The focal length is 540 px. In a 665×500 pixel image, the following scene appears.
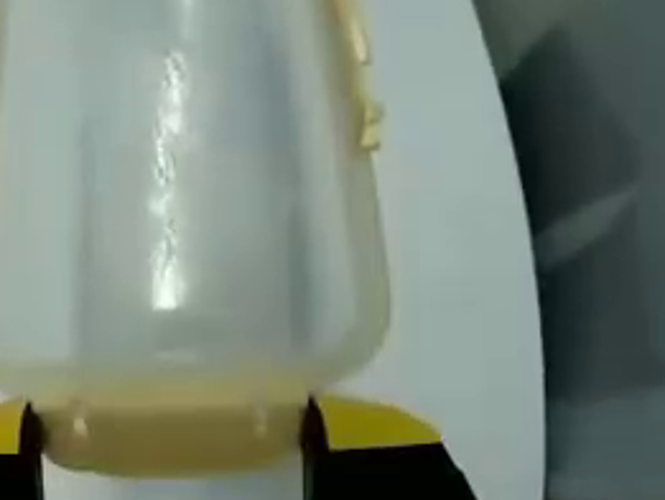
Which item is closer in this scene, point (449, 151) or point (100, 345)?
point (100, 345)

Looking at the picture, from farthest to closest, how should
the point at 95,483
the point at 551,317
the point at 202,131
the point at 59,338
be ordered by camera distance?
1. the point at 551,317
2. the point at 95,483
3. the point at 202,131
4. the point at 59,338

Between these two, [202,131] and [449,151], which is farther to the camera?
[449,151]

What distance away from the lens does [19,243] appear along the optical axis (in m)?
0.123

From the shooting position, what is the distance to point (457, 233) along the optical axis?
0.306 metres

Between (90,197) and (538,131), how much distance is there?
0.309 m

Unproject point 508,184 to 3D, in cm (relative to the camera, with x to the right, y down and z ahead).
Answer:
(10.9, -3.5, 31.8)

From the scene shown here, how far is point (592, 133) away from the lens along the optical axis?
0.316m

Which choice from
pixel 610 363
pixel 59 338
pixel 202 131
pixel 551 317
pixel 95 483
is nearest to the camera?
pixel 59 338

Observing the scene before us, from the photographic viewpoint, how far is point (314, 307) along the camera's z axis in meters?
0.140

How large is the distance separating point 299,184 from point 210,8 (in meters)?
0.064

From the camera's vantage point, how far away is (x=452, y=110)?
1.049ft

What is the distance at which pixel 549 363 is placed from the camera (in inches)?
12.82

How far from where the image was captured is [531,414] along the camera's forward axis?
0.977ft

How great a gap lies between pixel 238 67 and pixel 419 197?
0.566 feet

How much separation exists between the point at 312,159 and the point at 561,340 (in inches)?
9.67

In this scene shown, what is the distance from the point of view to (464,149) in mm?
317

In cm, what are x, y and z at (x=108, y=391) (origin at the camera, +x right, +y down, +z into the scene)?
(-4.8, 3.4, 11.2)

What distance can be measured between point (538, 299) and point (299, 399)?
259mm

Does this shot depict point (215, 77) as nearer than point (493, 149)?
Yes

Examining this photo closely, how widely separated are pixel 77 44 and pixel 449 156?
22.6cm

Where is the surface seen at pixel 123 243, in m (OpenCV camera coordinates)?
(-0.053, -0.001, 0.132)

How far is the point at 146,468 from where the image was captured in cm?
11.4
